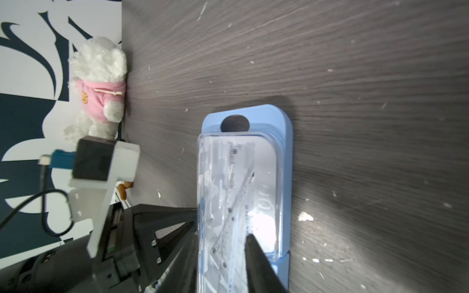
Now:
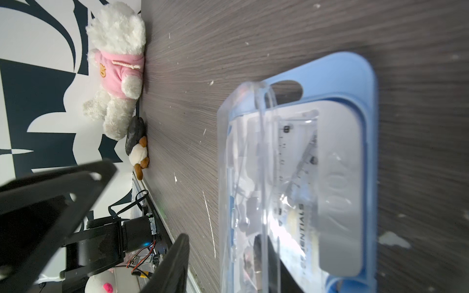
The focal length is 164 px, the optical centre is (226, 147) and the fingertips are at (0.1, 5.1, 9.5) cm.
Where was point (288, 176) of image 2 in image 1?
[239, 185]
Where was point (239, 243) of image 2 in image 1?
[207, 235]
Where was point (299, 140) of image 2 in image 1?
[246, 160]
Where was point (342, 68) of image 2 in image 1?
[269, 115]
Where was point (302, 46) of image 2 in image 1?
[245, 87]
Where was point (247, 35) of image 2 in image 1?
[210, 76]
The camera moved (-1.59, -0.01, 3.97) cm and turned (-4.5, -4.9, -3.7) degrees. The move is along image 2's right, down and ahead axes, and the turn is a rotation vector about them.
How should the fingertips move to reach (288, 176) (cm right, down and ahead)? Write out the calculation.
Match in image 1: (239, 185)
Lens distortion: small
Corrected for the turn = (239, 185) rotated by (4.5, 4.9, 3.7) degrees = (251, 173)
Disparity in x = 251 - 288 = -37 px
Pixels from centre = 251 - 226 = 25 px
Depth = (focal length * move right - pixels from centre * move ahead) / disparity = (164 * (-1.59) - 25 * 3.97) / (-37) = (-260.76 - 99.25) / (-37) = -360.01 / (-37) = 9.7 cm
Right of the camera = (x - centre x) * depth / focal length = (288 - 226) * 9.7 / 164 = 3.7 cm
Down from the camera = (y - centre y) * depth / focal length = (176 - 147) * 9.7 / 164 = 1.7 cm
From the fingertips = (right, down, depth) - fingertips = (3.7, 1.7, 9.7) - (0.1, 5.1, 9.5) = (3.6, -3.4, 0.2) cm
Between the fingers? no
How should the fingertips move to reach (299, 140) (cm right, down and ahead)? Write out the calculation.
Match in image 1: (246, 160)
Lens distortion: small
Corrected for the turn = (246, 160) rotated by (4.5, 4.9, 3.7) degrees = (260, 149)
Disparity in x = 260 - 299 = -39 px
Pixels from centre = 260 - 226 = 34 px
Depth = (focal length * move right - pixels from centre * move ahead) / disparity = (164 * (-1.59) - 34 * 3.97) / (-39) = (-260.76 - 134.98) / (-39) = -395.74 / (-39) = 10.1 cm
Right of the camera = (x - centre x) * depth / focal length = (299 - 226) * 10.1 / 164 = 4.5 cm
Down from the camera = (y - centre y) * depth / focal length = (140 - 147) * 10.1 / 164 = -0.4 cm
From the fingertips = (right, down, depth) - fingertips = (4.5, -0.4, 10.1) - (0.1, 5.1, 9.5) = (4.4, -5.5, 0.6) cm
Between the fingers? no
